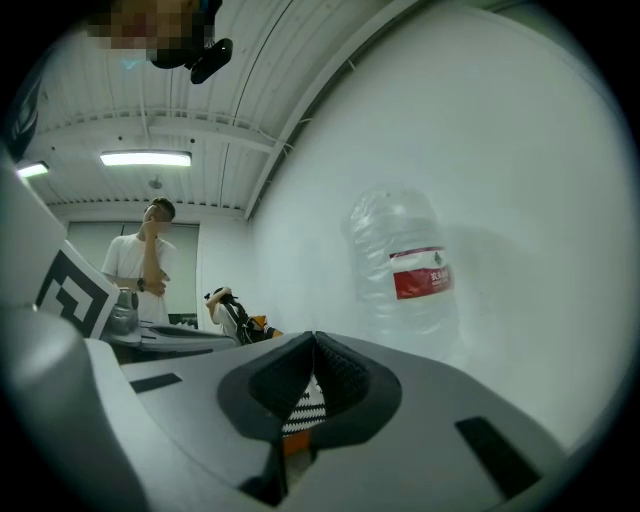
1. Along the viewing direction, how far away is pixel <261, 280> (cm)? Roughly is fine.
215 centimeters
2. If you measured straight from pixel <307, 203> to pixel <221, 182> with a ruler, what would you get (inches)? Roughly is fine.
68 inches
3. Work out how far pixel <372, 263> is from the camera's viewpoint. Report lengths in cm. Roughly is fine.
34 centimeters
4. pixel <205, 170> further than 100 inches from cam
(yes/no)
no
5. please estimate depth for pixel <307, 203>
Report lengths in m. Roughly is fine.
1.11 meters
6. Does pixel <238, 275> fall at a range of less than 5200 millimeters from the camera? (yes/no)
yes
